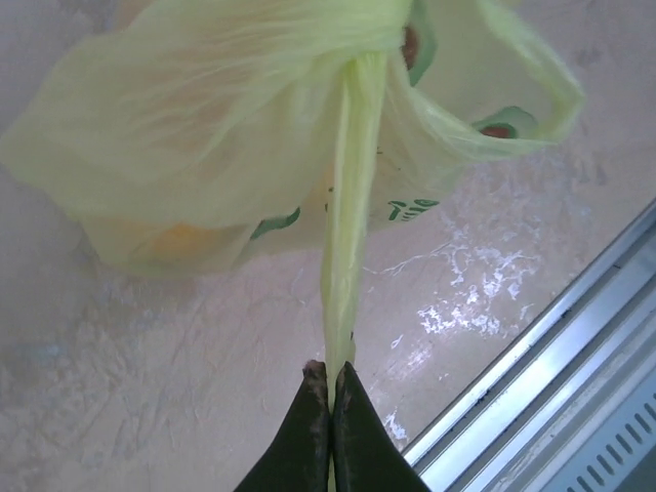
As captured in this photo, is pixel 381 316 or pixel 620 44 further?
pixel 620 44

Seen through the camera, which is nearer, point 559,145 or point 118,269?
point 118,269

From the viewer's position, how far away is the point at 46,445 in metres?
0.26

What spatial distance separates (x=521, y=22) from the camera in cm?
32.2

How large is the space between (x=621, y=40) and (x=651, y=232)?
6.36 inches

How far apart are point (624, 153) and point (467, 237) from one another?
0.504 ft

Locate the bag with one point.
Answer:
(205, 123)

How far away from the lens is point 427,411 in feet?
0.94

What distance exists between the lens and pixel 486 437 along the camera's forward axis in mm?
289

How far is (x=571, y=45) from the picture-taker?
1.067ft

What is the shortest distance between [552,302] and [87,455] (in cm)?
34.7

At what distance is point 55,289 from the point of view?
0.27 m

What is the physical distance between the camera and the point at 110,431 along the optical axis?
0.26 metres

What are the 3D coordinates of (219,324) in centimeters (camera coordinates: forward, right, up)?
(27.7, -7.2, -5.6)

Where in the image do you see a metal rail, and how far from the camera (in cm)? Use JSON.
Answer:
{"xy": [559, 405], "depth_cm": 29.7}

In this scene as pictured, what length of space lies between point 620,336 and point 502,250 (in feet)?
0.38

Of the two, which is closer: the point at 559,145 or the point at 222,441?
the point at 222,441

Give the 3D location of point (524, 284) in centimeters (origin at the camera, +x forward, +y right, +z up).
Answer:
(30.3, 15.3, -3.1)

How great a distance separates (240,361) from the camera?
0.28 m
